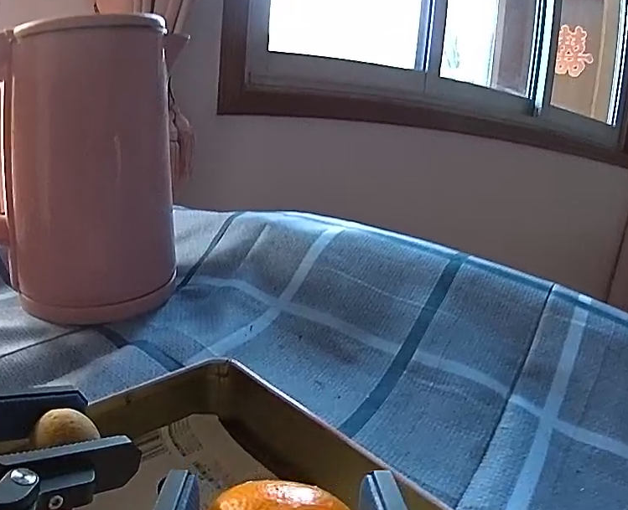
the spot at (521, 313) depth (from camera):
34.0 centimetres
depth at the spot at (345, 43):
129.1 centimetres
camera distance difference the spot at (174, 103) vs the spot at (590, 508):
77.5 centimetres
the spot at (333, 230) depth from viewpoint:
42.9 centimetres
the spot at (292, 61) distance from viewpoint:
119.3 centimetres
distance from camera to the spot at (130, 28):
31.6 centimetres
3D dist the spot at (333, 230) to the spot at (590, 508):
28.9 centimetres
